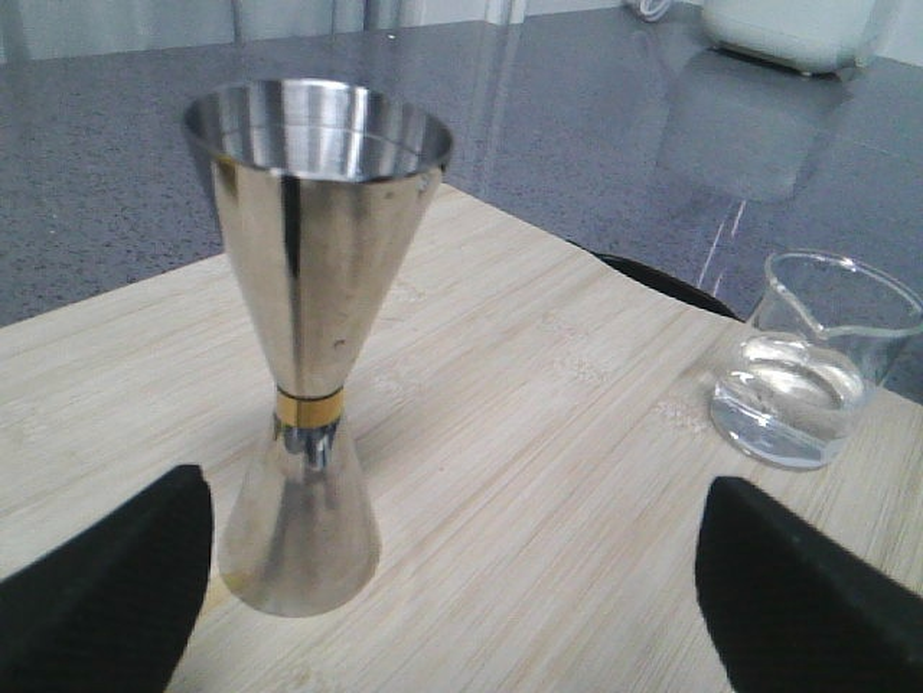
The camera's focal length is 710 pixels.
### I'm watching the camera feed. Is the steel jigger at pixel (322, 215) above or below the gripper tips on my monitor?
above

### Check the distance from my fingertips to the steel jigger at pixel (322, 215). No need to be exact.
5 cm

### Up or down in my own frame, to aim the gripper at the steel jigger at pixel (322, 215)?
up

